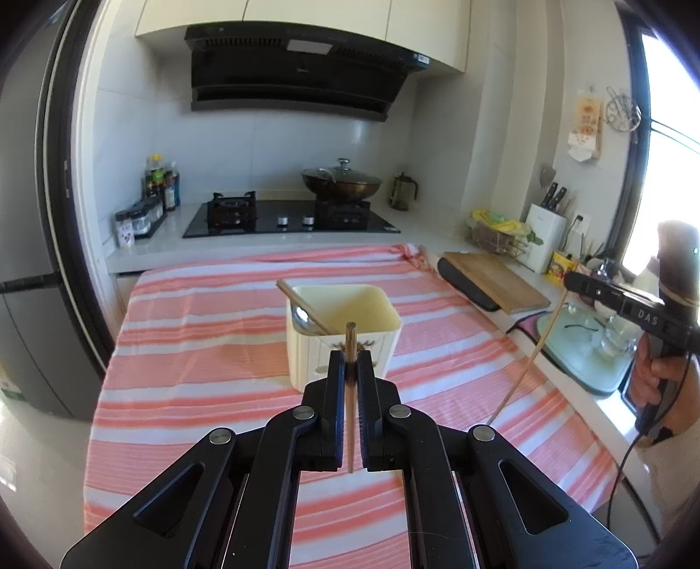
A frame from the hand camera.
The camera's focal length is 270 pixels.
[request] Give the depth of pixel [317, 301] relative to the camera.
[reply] 452 mm
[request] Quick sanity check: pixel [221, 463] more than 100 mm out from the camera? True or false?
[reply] false
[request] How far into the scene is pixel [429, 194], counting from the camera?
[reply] 1157 mm
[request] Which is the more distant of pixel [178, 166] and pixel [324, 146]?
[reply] pixel [324, 146]
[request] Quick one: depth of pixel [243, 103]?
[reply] 851 mm
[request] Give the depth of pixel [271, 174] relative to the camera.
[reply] 1141 mm
